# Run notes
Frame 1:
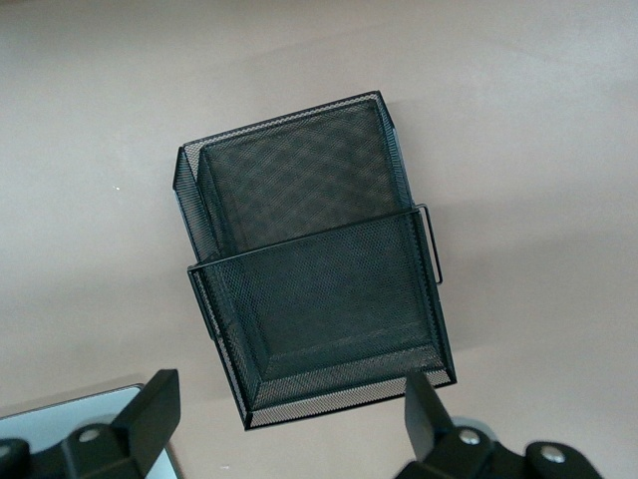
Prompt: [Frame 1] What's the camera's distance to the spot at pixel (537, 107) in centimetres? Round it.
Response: 51 cm.

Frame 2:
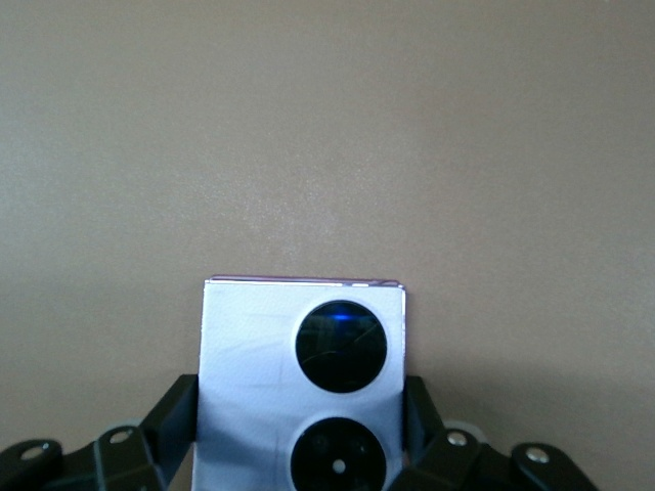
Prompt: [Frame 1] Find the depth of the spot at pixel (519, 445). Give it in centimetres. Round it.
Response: 60 cm.

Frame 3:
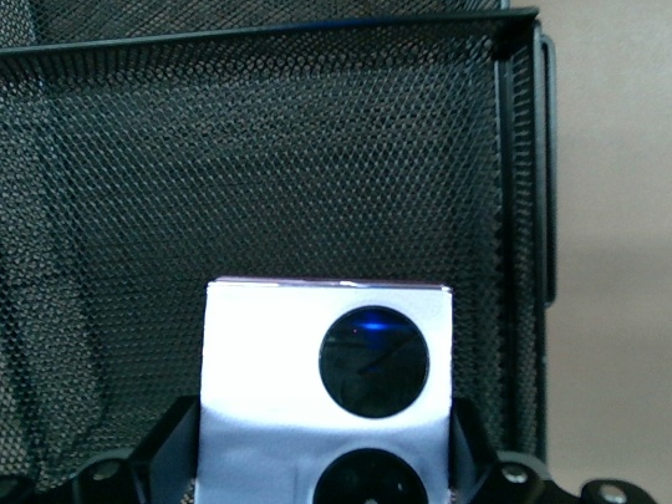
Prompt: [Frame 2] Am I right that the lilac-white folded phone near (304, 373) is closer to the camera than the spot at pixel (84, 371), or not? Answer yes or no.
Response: Yes.

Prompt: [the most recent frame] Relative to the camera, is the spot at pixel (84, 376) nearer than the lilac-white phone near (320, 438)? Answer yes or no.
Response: No.

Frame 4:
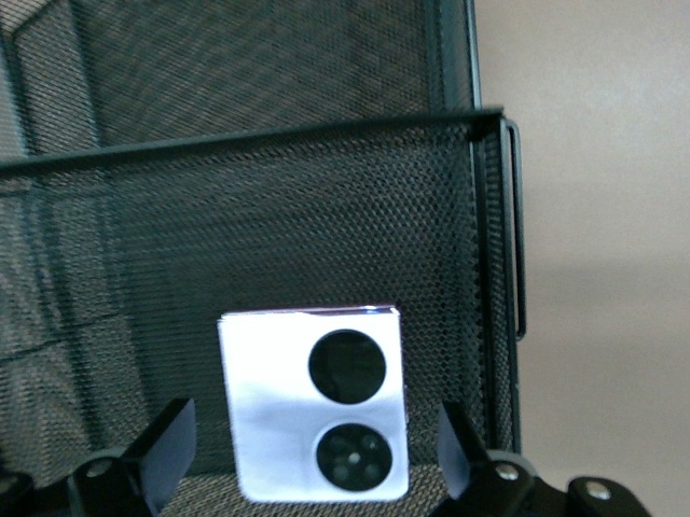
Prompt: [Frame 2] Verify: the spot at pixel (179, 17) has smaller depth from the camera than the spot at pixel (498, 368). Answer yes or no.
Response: No.

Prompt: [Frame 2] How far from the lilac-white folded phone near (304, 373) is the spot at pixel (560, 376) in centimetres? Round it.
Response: 10 cm.

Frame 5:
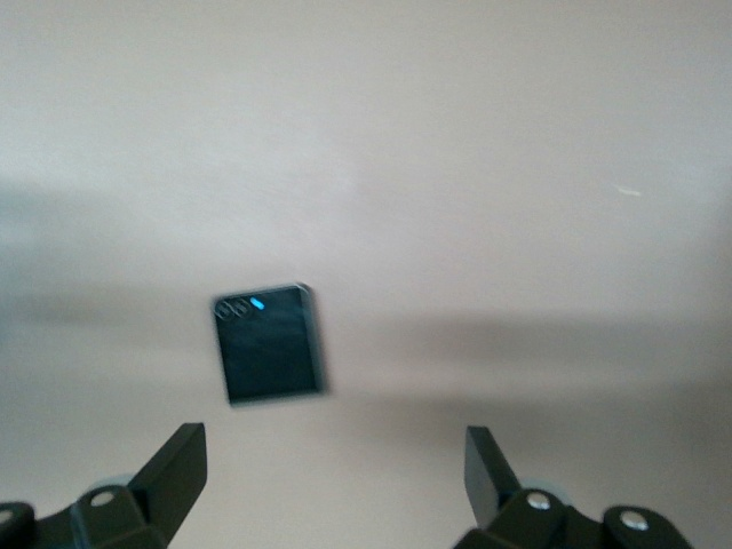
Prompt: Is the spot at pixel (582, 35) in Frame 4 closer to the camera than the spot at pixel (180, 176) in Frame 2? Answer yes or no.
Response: No.

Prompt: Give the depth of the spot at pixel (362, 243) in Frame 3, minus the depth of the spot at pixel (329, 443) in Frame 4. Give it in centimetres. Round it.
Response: 12 cm.

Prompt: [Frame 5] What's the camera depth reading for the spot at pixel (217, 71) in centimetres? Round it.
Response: 33 cm.

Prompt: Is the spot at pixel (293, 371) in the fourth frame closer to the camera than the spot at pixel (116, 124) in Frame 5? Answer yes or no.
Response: Yes.

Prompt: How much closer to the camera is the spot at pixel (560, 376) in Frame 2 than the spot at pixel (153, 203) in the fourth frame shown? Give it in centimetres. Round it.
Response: 16 cm.

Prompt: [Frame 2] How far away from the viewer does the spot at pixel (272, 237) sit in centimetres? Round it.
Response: 17 cm.

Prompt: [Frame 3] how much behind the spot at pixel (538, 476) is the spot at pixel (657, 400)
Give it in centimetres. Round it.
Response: 19 cm.

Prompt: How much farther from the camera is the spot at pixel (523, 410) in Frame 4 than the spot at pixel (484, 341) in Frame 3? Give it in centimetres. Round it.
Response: 13 cm.

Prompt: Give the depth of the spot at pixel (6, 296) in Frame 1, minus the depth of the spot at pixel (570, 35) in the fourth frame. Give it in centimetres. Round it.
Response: 30 cm.

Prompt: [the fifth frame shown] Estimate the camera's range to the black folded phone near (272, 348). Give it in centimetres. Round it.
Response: 34 cm.

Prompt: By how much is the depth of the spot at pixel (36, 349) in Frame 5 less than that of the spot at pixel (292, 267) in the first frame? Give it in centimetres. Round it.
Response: 20 cm.

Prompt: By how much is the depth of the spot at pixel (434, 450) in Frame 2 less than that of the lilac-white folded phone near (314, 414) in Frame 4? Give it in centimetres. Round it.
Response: 7 cm.

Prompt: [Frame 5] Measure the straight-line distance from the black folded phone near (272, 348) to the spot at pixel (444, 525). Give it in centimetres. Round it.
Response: 19 cm.

